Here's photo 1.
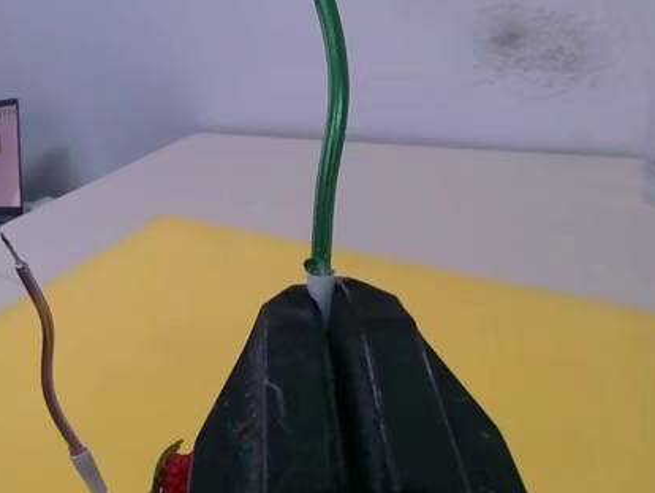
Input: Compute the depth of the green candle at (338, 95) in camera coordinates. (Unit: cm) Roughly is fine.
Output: Approximately 10 centimetres
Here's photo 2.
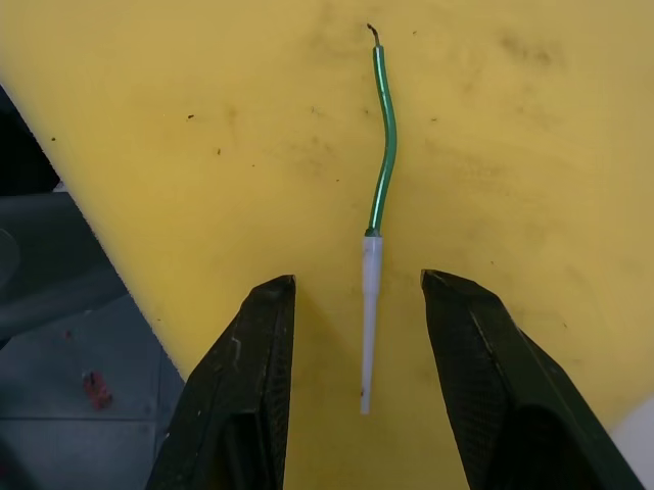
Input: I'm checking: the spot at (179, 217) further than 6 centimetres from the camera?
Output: Yep
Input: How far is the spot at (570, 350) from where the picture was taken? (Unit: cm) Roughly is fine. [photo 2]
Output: Approximately 11 centimetres
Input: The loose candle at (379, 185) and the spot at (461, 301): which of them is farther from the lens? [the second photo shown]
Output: The loose candle at (379, 185)
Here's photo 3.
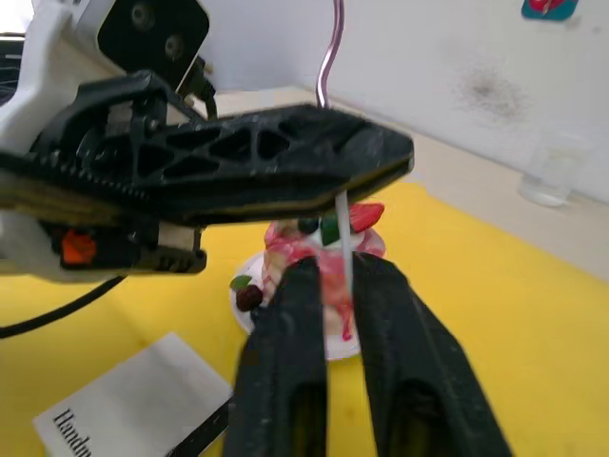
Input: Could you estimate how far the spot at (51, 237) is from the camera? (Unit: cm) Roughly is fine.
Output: Approximately 11 centimetres
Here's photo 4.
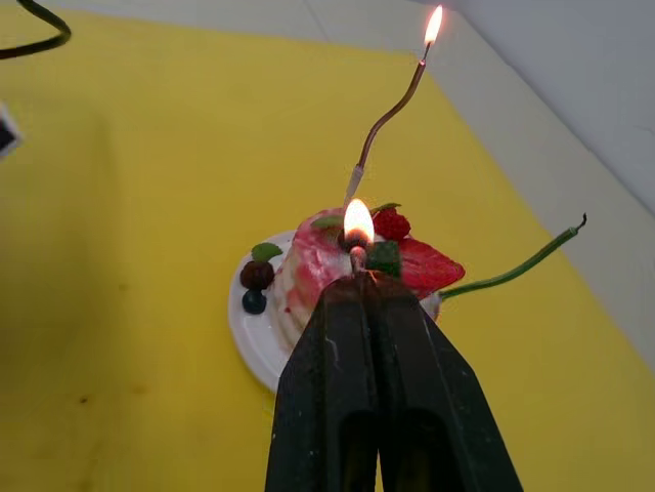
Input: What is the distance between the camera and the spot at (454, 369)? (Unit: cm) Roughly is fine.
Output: Approximately 7 centimetres
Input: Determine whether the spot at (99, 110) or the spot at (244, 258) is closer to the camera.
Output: The spot at (244, 258)
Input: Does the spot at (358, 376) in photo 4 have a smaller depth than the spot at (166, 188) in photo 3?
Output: Yep
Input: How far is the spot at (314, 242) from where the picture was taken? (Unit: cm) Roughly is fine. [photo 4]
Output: Approximately 20 centimetres
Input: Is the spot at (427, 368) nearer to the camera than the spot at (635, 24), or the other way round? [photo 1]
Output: The spot at (427, 368)
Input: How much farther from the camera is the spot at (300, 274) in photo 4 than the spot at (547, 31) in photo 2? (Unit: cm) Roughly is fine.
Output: 8 centimetres
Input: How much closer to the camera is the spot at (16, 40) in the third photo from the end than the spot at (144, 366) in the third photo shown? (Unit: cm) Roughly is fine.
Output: 12 centimetres
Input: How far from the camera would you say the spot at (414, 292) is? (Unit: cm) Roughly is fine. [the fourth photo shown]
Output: Approximately 19 centimetres
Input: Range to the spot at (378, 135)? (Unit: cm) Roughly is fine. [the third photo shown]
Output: Approximately 9 centimetres
